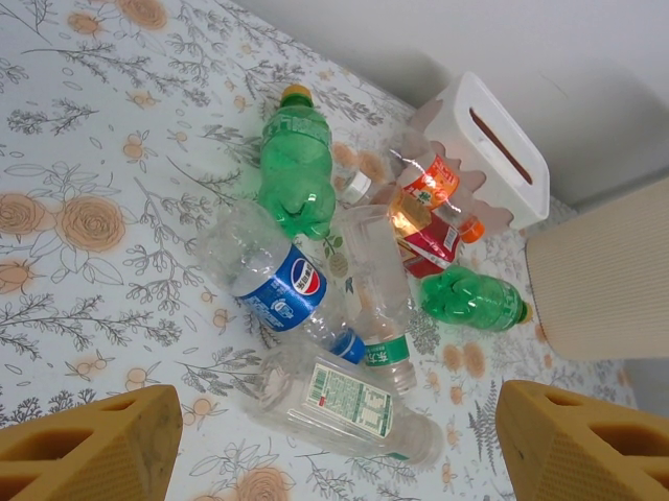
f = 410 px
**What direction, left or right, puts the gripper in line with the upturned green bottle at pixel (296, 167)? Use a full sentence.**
To center on the upturned green bottle at pixel (296, 167), the arm must translate left.

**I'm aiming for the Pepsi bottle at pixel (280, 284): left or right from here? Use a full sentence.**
Relative to the gripper, the Pepsi bottle at pixel (280, 284) is on the left.

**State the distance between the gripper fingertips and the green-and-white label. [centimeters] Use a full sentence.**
Distance from the claw tips to the green-and-white label is estimated at 19.5 cm.

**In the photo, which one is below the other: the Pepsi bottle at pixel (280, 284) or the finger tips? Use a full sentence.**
In the photo, the finger tips are below the Pepsi bottle at pixel (280, 284).

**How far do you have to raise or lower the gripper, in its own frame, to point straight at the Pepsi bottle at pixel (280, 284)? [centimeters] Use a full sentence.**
The TCP, moving up or down in the tool frame to center on the Pepsi bottle at pixel (280, 284), needs to go 6.8 cm down.

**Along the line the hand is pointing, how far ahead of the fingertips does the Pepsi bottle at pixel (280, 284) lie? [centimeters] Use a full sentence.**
In the pointing direction, the distance still to close between the jaws and the Pepsi bottle at pixel (280, 284) is 17.2 cm.

